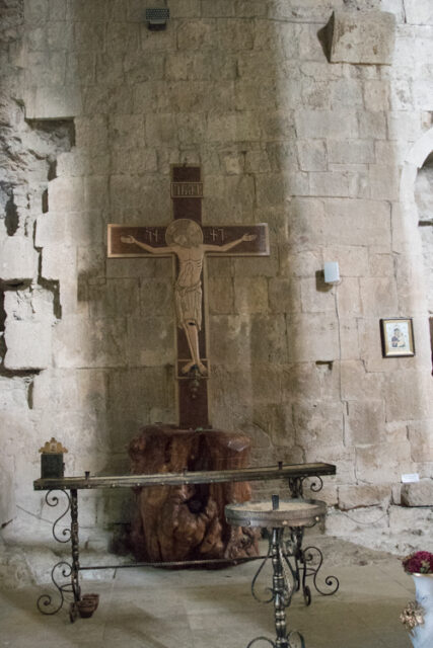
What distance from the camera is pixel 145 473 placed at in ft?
13.3

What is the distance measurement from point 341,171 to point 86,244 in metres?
2.17

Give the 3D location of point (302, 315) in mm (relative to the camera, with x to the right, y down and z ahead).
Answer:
(687, -69, 4922)

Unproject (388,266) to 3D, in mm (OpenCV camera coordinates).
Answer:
(1421, -472, 5094)

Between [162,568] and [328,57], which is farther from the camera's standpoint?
[328,57]

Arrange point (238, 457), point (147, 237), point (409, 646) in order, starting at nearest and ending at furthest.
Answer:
point (409, 646)
point (238, 457)
point (147, 237)

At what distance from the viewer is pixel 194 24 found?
516 centimetres

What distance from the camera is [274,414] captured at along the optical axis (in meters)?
4.81

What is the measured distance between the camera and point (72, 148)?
497cm

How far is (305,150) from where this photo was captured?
5.11 m

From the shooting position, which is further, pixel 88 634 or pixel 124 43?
pixel 124 43

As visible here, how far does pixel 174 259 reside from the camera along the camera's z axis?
478cm

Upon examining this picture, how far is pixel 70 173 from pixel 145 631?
3436 mm

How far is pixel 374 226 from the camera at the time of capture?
5.11 meters

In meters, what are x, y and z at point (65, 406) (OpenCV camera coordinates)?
(-1.15, 0.63, 4.70)

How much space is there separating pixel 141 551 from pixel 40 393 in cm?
143

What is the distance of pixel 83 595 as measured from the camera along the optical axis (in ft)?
10.9

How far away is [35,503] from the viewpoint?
459 cm

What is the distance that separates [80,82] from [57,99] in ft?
0.79

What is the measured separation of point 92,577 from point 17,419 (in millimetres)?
1385

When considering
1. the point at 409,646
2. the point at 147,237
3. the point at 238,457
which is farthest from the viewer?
the point at 147,237

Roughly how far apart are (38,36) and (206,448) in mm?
3619
